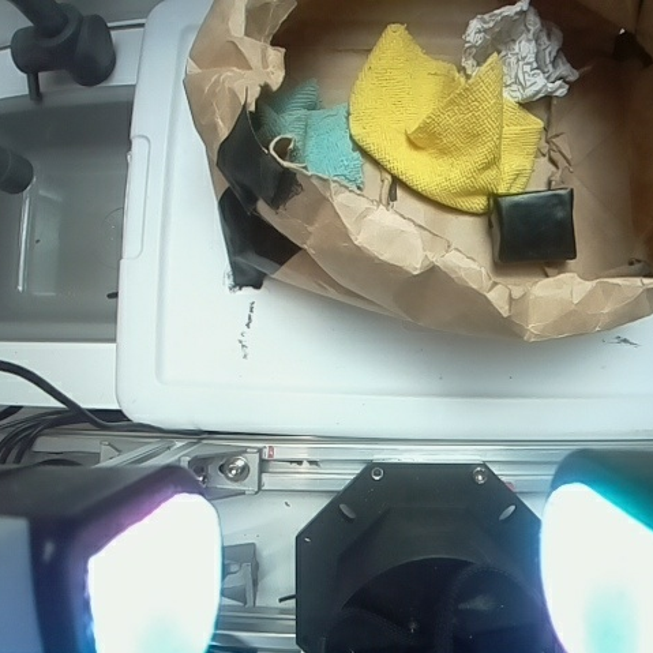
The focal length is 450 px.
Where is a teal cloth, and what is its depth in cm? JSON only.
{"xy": [289, 112], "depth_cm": 27.0}
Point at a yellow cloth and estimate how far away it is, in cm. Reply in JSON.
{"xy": [447, 132], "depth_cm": 25.2}
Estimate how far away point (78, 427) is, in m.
0.277
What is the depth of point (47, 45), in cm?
25.6
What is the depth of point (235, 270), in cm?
27.6
